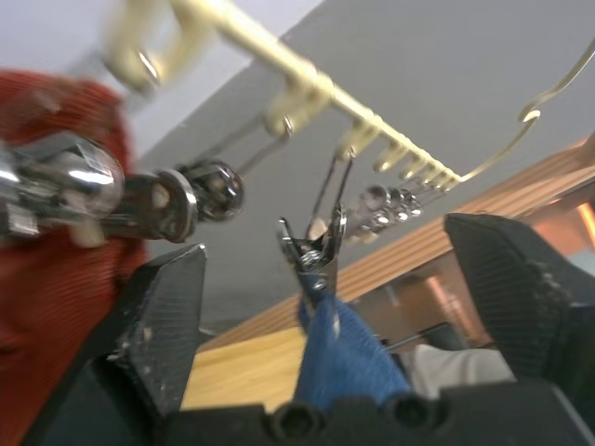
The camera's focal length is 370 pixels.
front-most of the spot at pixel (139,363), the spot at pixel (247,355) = The spot at pixel (139,363).
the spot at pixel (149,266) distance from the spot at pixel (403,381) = 81 mm.
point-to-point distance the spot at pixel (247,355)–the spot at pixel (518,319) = 382 mm.
